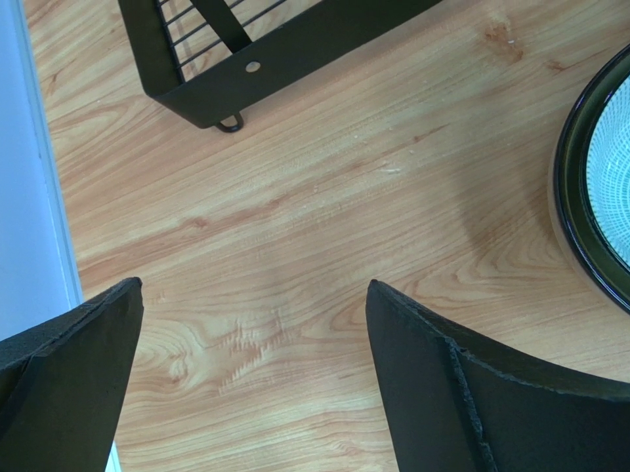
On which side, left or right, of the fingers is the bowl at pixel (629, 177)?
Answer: Right.
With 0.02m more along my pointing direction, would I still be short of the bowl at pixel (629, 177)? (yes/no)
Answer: Yes.
